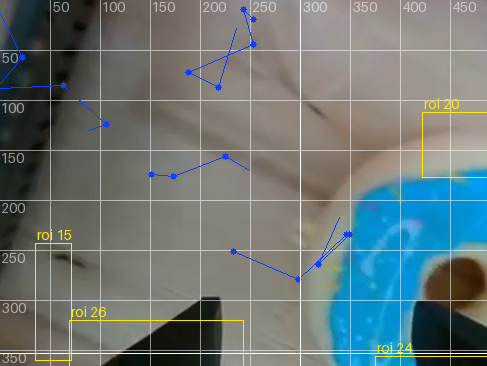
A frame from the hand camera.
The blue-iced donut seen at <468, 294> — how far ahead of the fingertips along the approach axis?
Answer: 1.9 centimetres
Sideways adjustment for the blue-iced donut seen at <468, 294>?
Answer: right: 4.1 centimetres
